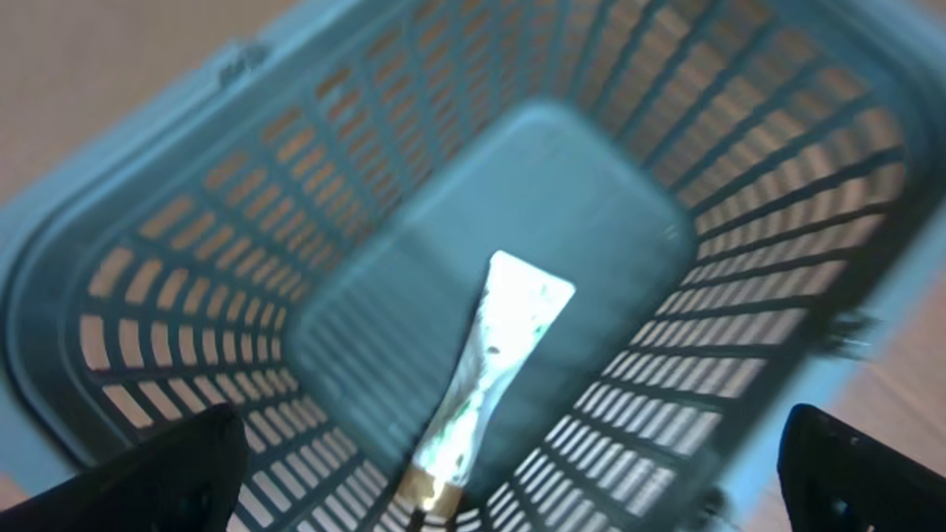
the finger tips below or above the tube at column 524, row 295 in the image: Below.
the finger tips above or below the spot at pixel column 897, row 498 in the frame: Above.
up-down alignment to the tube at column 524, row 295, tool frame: Down by 15.4 centimetres.
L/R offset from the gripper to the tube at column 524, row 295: Right by 1.7 centimetres.
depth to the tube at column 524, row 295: 43.8 centimetres.
